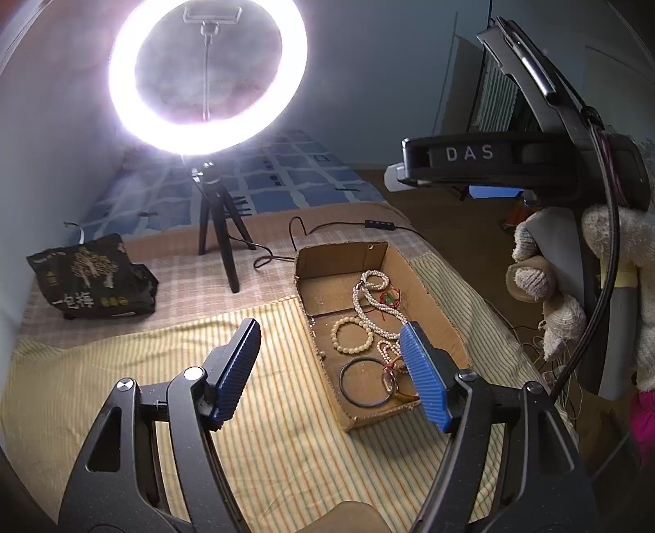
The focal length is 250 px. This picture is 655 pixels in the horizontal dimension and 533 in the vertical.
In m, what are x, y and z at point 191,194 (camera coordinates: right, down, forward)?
(-0.406, -0.192, 0.657)

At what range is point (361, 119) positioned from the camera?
1592 mm

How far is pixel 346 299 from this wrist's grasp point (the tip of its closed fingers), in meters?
0.26

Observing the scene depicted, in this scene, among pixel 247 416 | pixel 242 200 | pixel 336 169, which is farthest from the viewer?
pixel 336 169

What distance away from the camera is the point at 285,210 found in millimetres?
623

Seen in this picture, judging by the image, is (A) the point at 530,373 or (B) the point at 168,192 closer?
(A) the point at 530,373

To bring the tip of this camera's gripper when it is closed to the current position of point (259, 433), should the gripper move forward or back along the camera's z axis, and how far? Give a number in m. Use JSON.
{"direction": "forward", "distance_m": 0.096}

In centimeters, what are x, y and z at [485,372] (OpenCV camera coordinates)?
(24.4, 17.6, 30.6)

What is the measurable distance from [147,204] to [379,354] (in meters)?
0.72

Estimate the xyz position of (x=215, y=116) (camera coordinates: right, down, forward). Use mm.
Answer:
(-146, -183, 266)

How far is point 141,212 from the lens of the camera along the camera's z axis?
56.0 cm

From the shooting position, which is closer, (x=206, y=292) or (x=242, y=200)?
(x=206, y=292)

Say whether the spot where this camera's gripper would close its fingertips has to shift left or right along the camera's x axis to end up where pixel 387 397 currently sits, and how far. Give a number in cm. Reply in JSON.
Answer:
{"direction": "right", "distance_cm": 7.2}

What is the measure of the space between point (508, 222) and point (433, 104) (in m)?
1.11

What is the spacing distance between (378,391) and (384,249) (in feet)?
0.78

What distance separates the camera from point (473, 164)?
0.09 metres

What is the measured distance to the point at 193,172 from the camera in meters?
0.31

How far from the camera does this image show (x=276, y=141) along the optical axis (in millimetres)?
1160

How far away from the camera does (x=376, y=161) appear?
6.146 feet

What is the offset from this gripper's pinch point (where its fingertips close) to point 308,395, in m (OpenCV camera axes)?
(-0.024, 0.130, 0.141)

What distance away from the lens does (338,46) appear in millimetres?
1180

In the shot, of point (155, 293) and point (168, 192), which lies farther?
point (168, 192)

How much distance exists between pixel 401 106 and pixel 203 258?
181.7 centimetres

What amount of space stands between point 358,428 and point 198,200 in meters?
0.66

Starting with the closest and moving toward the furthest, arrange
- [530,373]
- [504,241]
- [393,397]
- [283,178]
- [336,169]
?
[393,397] → [530,373] → [283,178] → [336,169] → [504,241]

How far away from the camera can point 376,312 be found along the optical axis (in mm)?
379

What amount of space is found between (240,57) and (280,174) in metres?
0.60
